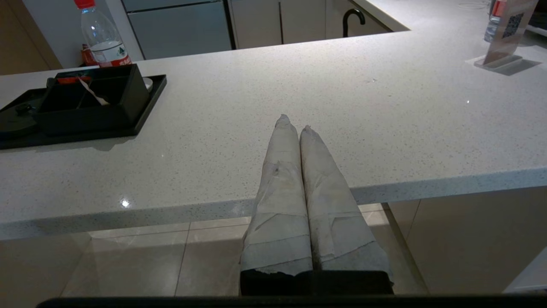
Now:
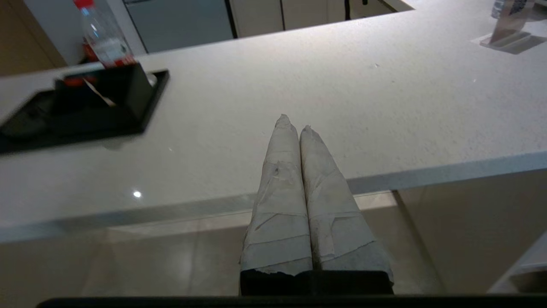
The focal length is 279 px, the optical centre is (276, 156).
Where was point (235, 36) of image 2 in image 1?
[234, 49]
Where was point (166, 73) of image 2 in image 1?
[163, 78]
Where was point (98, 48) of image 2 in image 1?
[95, 48]
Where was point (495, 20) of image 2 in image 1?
[487, 44]
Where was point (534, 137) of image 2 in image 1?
[529, 154]
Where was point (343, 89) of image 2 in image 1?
[341, 101]
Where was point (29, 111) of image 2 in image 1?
[18, 109]
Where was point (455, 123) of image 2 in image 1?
[451, 138]
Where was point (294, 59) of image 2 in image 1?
[292, 70]
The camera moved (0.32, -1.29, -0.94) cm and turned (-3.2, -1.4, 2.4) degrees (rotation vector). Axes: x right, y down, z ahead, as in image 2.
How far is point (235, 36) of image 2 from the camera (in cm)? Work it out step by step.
In image 1: (234, 49)
Lens distortion: small
With the camera's turn undone = (234, 49) rotated by (3.2, 1.4, -2.4) degrees = (235, 33)
Disparity in y = 33 - 36 = -3 px, too small to triangulate
Depth ≈ 194.3 cm
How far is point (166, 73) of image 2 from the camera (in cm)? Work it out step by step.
In image 1: (163, 78)
Lens distortion: small
With the camera's turn undone = (163, 78) rotated by (3.2, 1.4, -2.4) degrees = (166, 67)
Disparity in y = 67 - 73 = -6 px, too small to triangulate
Depth ≈ 66.6 cm
